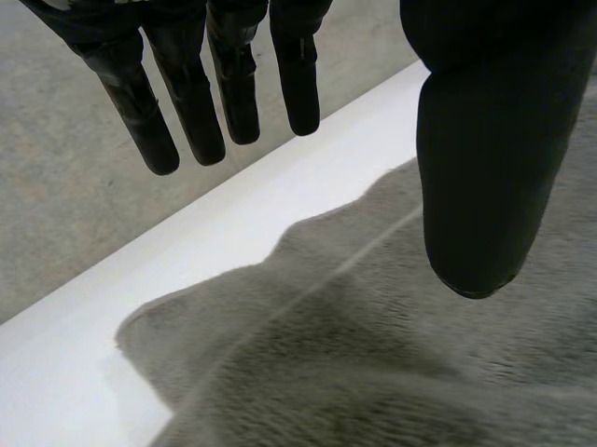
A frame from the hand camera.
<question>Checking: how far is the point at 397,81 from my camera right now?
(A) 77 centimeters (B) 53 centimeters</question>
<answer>A</answer>
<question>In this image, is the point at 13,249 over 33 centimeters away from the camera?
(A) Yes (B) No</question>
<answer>A</answer>
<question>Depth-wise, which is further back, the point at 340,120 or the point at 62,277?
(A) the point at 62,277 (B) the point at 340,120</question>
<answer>B</answer>
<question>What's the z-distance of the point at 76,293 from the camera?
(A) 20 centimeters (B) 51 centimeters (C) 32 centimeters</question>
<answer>B</answer>
